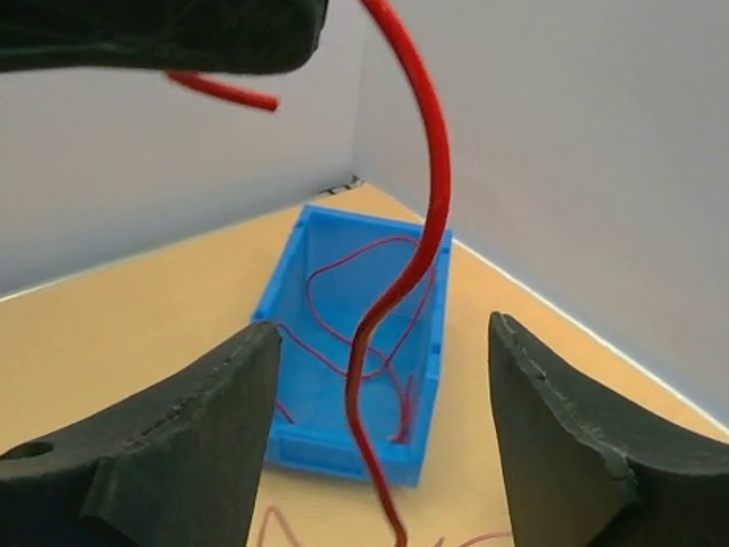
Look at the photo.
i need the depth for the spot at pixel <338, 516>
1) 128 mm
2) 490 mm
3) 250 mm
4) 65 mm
2
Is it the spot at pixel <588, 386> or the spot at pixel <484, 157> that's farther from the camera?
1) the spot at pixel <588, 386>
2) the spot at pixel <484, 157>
2
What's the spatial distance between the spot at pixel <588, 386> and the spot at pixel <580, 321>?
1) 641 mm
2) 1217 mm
1
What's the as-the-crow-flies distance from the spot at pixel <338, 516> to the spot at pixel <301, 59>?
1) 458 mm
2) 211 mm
1
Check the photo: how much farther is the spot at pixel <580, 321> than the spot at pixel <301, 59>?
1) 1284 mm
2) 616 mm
2
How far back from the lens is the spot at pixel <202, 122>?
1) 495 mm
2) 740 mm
2
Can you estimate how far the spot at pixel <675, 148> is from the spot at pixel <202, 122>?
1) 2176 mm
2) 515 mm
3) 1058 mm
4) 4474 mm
2
